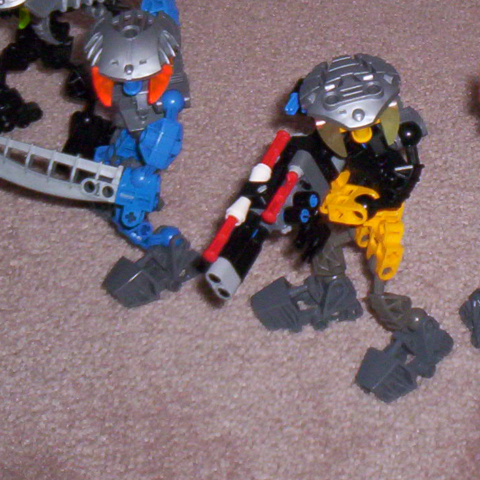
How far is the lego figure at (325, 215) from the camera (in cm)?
63.9
